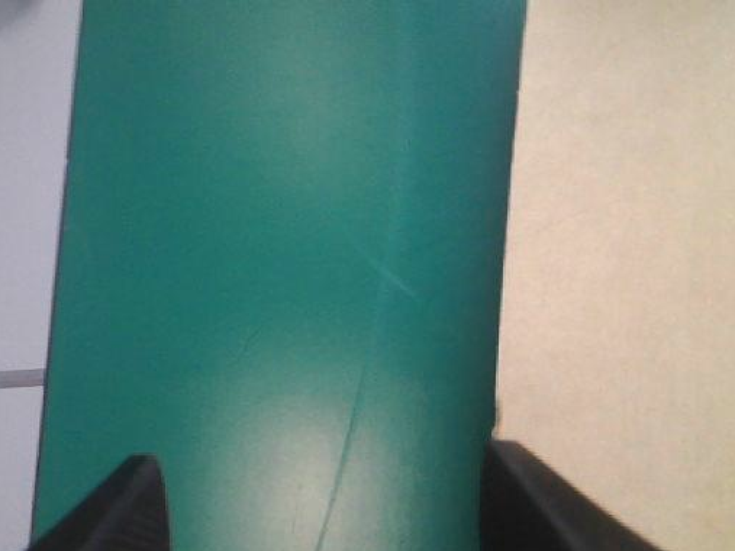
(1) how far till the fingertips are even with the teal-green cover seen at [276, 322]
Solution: The fingertips would come level with the teal-green cover seen at [276, 322] after a forward move of 0.224 meters.
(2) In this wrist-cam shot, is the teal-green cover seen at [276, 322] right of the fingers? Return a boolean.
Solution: false
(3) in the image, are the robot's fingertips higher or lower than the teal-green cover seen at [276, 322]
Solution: The robot's fingertips are lower in the image.
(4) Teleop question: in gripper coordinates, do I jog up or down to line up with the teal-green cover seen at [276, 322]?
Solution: In gripper coordinates, pointing straight at the teal-green cover seen at [276, 322] requires the gripper to move down.
